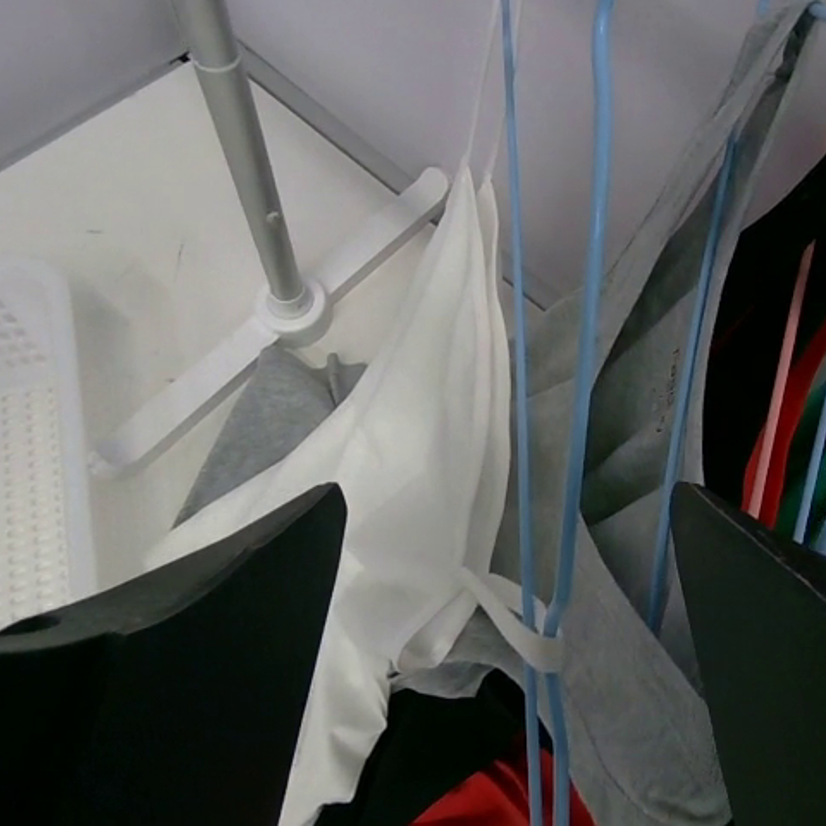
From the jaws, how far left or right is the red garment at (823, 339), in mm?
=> right: 121
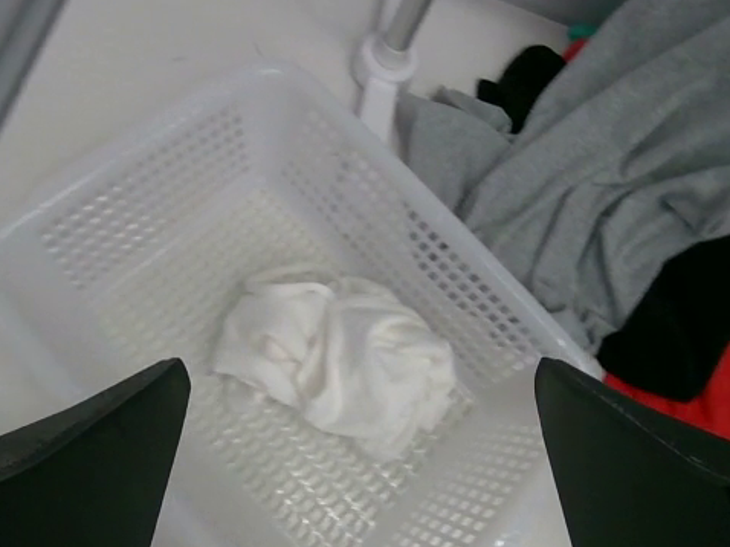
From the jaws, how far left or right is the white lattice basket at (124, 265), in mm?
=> left: 177
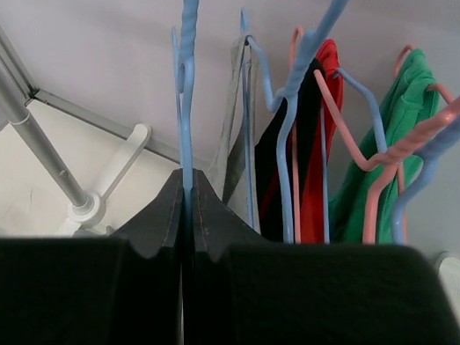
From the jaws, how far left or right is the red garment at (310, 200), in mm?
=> right: 95
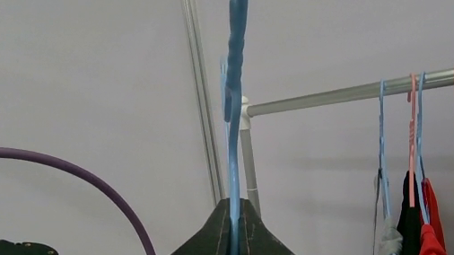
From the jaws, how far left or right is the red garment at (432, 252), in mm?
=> right: 180
